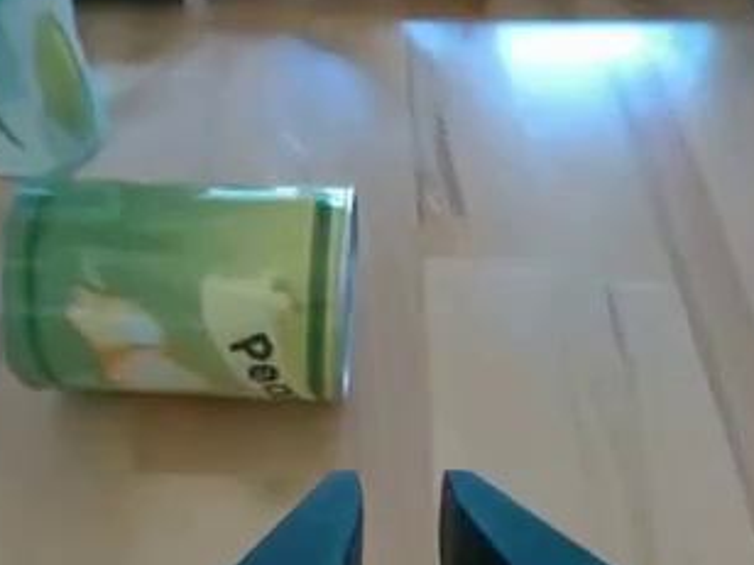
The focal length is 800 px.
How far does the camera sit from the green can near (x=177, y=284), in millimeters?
211 millimeters.

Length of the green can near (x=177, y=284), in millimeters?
95 millimeters.

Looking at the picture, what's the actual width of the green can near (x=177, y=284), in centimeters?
5.9 centimeters.

